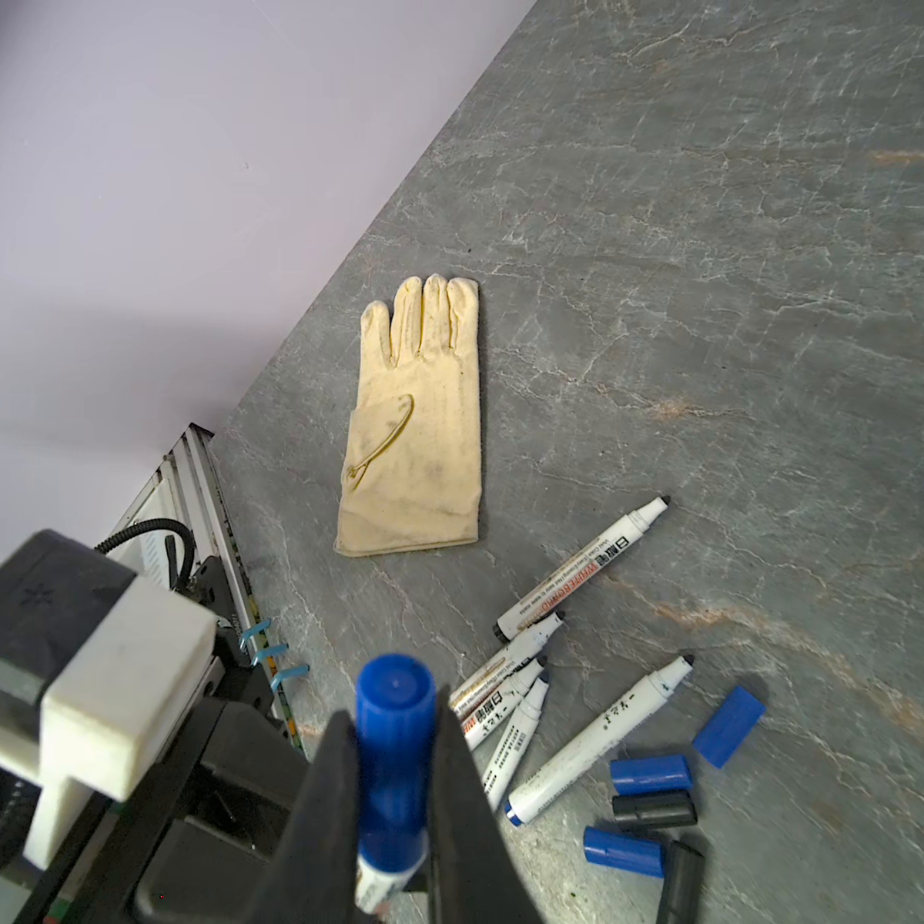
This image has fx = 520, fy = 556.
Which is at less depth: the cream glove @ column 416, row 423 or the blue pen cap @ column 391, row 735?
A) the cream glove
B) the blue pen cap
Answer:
B
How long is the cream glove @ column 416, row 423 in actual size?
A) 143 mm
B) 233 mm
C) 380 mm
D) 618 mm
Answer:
B
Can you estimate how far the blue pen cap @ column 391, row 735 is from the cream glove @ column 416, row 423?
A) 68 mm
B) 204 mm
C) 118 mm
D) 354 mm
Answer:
D
